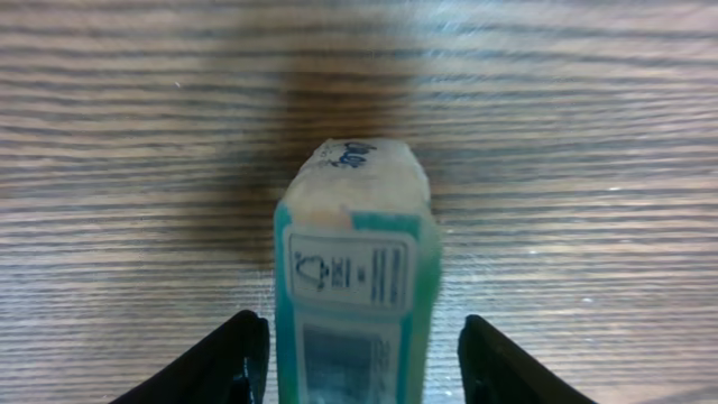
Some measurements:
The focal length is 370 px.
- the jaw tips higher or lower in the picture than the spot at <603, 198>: lower
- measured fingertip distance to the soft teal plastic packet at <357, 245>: 4.3 cm
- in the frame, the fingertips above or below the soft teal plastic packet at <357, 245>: below
